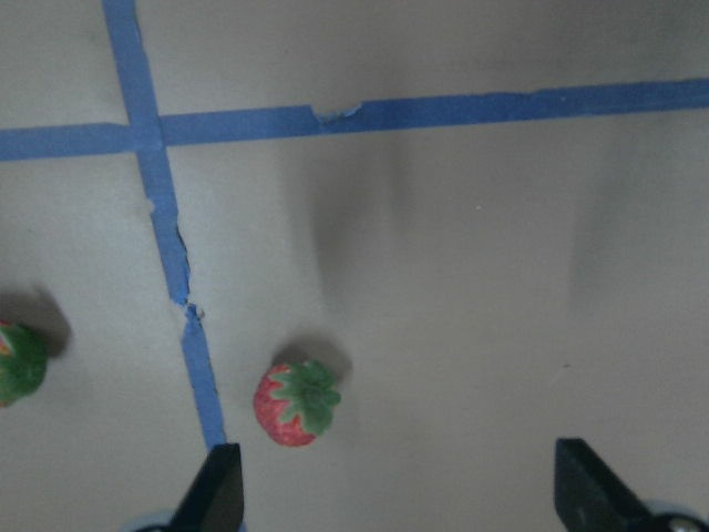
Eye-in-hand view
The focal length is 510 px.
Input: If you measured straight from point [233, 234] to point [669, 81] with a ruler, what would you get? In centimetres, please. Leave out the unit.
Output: 15.6
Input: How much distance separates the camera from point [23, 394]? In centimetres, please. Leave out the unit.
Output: 17.9
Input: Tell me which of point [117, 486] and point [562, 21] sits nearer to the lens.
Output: point [562, 21]
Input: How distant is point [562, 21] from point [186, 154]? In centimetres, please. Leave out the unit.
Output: 12.7
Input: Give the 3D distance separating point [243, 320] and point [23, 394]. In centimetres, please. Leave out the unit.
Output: 7.9
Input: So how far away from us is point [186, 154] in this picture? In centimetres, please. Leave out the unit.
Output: 17.0
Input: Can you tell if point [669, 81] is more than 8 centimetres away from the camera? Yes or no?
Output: yes
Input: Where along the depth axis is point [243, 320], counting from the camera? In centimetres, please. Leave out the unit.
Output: 19.7
